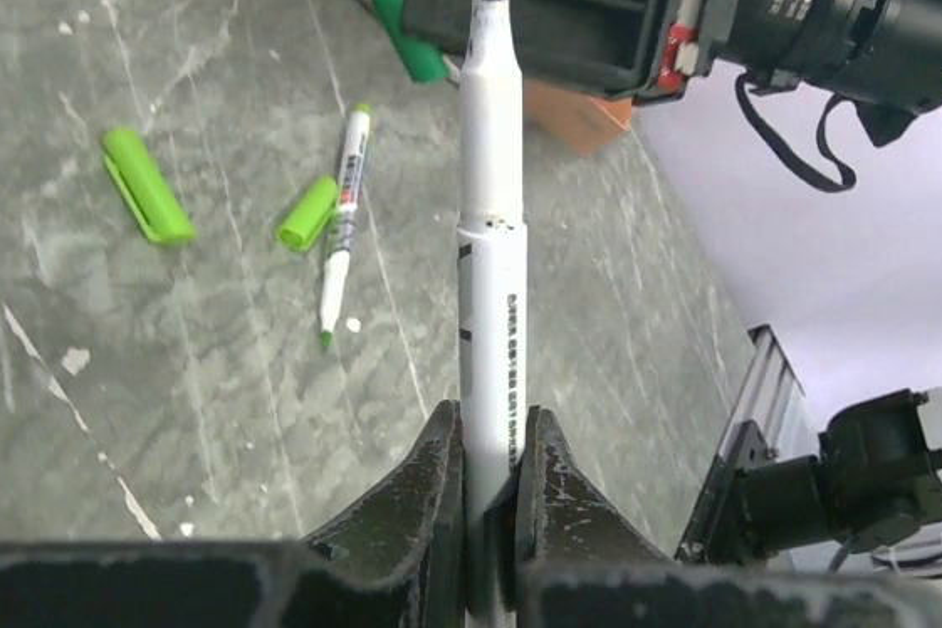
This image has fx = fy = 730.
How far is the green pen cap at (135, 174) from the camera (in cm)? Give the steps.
True size ≈ 4.3 cm
Edges: (110, 132), (177, 244)
Apparent size = √((177 − 110)² + (244 − 132)²) = 131 px
Distance from the camera = focal length × true size / apparent size = 730 × 4.3 / 131 = 24.0 cm
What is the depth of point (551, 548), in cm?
7.8
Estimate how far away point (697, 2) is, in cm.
23.3
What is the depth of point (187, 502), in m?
0.23
